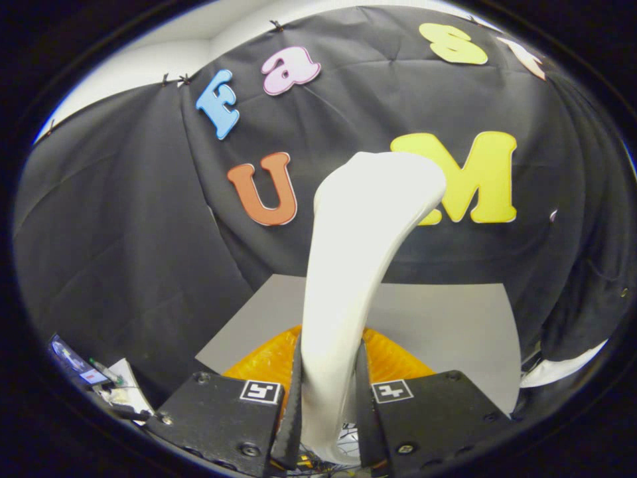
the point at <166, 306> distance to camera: 67.6 cm
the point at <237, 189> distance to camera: 83.7 cm
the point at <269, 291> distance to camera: 46.0 cm
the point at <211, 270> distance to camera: 88.6 cm
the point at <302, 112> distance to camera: 56.4 cm
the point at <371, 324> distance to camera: 31.4 cm
